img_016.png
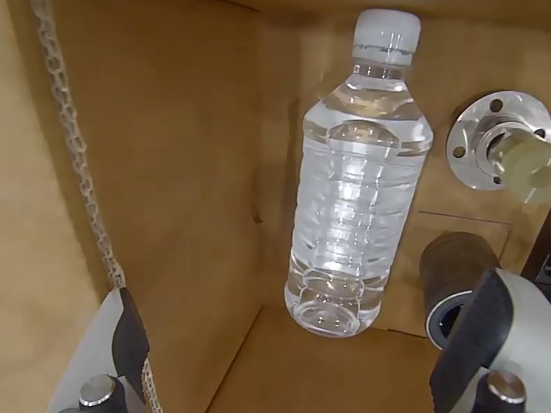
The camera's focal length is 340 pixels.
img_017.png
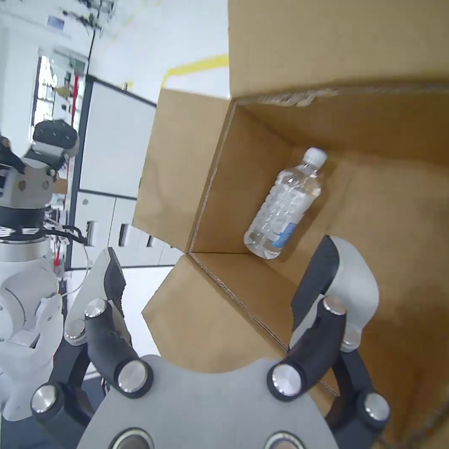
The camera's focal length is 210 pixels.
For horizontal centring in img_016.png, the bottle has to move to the left.
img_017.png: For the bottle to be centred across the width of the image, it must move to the left.
